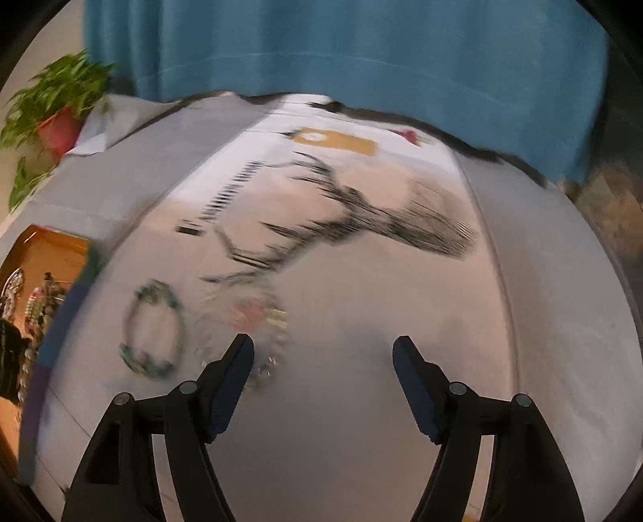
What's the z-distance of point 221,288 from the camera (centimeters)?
~14.4 centimeters
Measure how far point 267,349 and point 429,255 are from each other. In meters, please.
~0.132 meters
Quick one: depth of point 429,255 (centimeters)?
~17.5 centimeters
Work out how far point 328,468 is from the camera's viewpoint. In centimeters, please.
~8.7 centimeters
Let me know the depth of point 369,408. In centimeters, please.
~10.7 centimeters
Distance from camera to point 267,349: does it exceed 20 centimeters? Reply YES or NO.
NO
